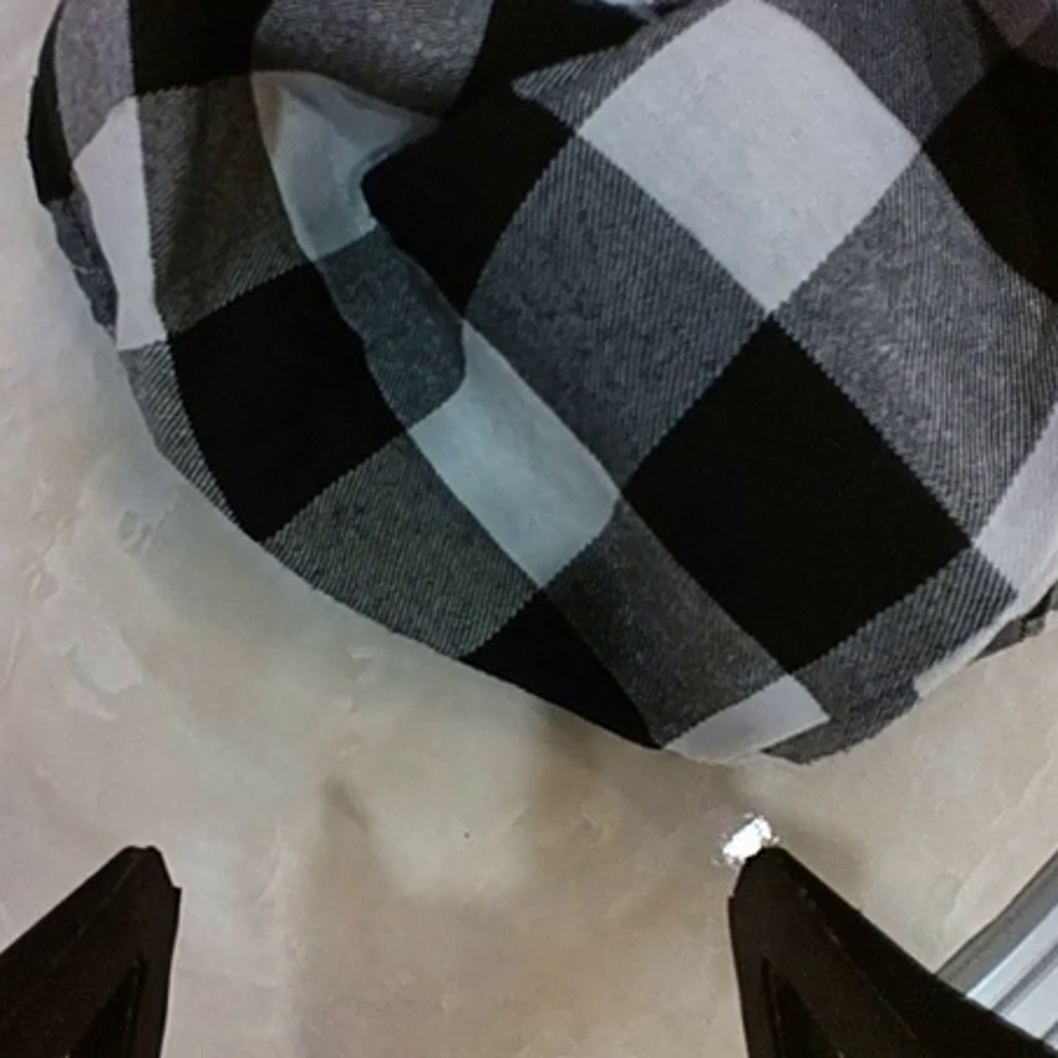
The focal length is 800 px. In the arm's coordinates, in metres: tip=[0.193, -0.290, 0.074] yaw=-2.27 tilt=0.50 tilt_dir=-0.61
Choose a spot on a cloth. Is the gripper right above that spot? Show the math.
Cloth: pixel (685, 325)
Where the gripper would land: (469, 759)
Gap right in the image: about 0.032 m
Gap up in the image: about 0.077 m
Image right, in the arm's axes = (cos(yaw), sin(yaw)) = (cos(-2.27), sin(-2.27)) = (-0.644, -0.765)
Image up, in the arm's axes = (-sin(yaw), cos(yaw)) = (0.765, -0.644)
Move = gap right * image right + gap up * image up = 0.032 * (-0.644, -0.765) + 0.077 * (0.765, -0.644) = (0.038, -0.074) m
Target = tip + move = (0.193, -0.290) + (0.038, -0.074) = (0.231, -0.364) m
Length of the move = sqrt(0.038^2 + (-0.074)^2) = 0.083 m
Lined up (within 0.02 m)? 0.083 >= 0.02, so no
